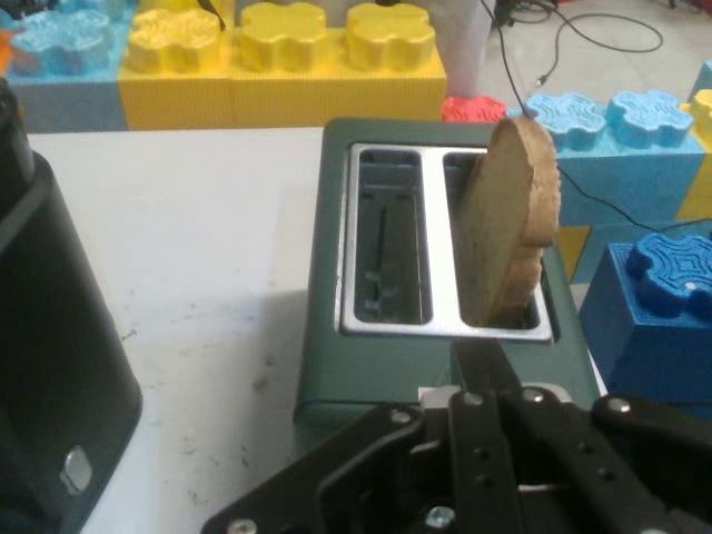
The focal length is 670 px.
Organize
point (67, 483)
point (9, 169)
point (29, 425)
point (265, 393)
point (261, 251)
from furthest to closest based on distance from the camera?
point (261, 251) > point (265, 393) > point (67, 483) > point (29, 425) > point (9, 169)

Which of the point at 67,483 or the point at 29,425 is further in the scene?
the point at 67,483

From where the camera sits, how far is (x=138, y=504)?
0.391 metres

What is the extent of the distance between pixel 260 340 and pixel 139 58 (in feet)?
1.924

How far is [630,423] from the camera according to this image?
0.135 m

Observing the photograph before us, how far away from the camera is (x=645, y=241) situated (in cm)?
88.6

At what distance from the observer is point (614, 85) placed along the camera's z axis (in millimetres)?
1871

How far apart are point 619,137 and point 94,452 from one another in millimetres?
991

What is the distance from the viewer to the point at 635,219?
119.6 cm

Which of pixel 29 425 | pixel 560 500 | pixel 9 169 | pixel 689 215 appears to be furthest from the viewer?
pixel 689 215

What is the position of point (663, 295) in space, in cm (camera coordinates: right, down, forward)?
(37.5, 3.6, 83.0)

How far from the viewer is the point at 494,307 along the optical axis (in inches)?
12.22

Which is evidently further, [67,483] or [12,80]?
[12,80]

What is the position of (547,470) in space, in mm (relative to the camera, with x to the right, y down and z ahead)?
(34, 37, 122)

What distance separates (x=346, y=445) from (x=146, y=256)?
0.443 m

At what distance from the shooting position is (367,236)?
419 mm

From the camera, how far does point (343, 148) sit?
0.386m

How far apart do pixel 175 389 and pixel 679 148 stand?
3.154 feet

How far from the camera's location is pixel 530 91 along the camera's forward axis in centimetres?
182.7

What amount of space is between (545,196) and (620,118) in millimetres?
916

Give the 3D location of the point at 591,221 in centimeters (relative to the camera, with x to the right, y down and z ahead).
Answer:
(41.6, -7.8, 120.1)

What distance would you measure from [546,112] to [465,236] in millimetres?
812
